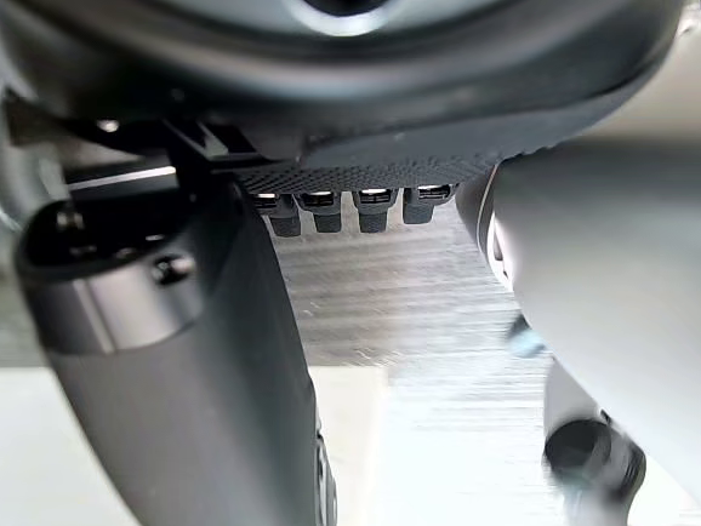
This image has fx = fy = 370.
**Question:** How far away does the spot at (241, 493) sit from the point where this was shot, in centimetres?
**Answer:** About 6.0 centimetres from the camera.

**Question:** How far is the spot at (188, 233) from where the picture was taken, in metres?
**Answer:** Estimated at 0.050 metres.

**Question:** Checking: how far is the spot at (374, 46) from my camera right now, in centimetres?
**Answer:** Somewhere near 4.3 centimetres.

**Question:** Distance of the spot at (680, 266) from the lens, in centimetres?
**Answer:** The spot at (680, 266) sits about 9.0 centimetres away.

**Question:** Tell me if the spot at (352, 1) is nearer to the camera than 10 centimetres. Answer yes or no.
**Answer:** yes

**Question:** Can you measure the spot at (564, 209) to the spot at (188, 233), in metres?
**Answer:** I'd say 0.111 metres.

